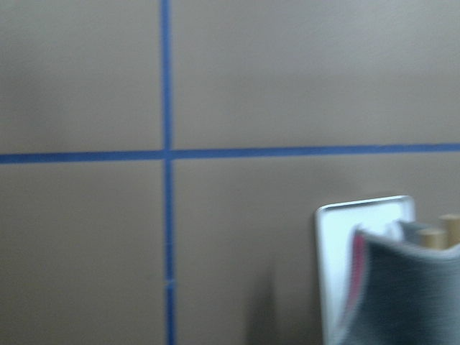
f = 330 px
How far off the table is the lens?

The camera is at 14 inches.

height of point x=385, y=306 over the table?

It's 4 inches up.

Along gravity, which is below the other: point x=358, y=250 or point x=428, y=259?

It's point x=358, y=250.

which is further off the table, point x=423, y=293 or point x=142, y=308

Point x=423, y=293 is higher.

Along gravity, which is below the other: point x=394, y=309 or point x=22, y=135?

It's point x=22, y=135.

